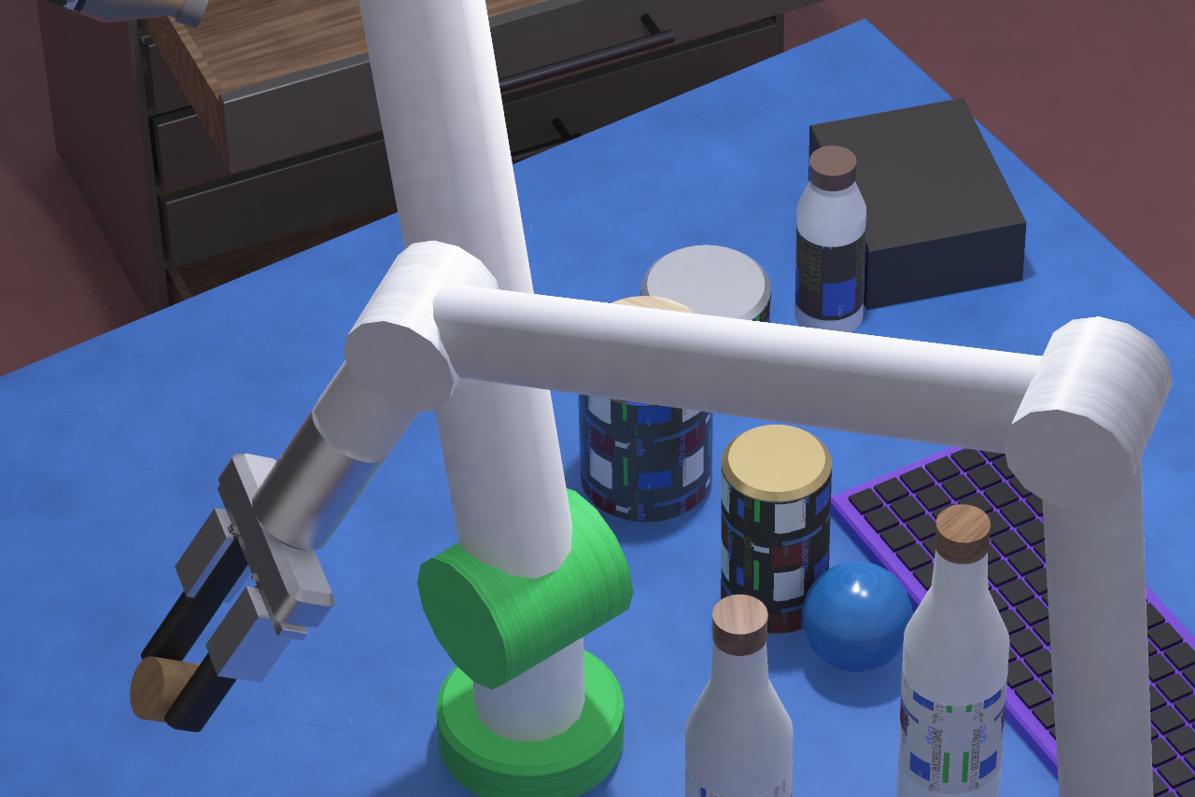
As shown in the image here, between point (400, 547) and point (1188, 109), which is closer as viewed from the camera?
point (400, 547)

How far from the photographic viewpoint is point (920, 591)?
2693mm

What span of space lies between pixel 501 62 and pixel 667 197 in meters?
0.52

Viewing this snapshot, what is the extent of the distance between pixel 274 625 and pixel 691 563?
57.4 centimetres

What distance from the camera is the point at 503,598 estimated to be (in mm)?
2483

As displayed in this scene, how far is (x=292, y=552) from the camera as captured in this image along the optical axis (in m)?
2.21

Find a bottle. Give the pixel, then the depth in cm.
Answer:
(954, 671), 246.9 cm

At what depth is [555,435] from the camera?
2.47 metres

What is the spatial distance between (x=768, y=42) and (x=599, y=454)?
3.908 ft

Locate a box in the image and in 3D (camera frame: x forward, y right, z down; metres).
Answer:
(929, 202), at (2.899, 0.219, -0.129)

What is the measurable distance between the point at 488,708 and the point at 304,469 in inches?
16.72

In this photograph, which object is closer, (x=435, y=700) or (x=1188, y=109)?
(x=435, y=700)

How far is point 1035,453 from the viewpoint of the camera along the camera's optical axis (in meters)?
1.90

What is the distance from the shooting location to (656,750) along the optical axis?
2.62 m

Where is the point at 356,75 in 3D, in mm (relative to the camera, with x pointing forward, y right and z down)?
(3423, -188, -252)

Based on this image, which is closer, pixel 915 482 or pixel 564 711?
pixel 564 711

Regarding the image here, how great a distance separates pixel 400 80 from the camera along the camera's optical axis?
90.82 inches

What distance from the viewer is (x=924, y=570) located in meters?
2.70

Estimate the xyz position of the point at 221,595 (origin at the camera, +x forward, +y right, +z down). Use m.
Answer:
(2.272, -0.194, 0.102)
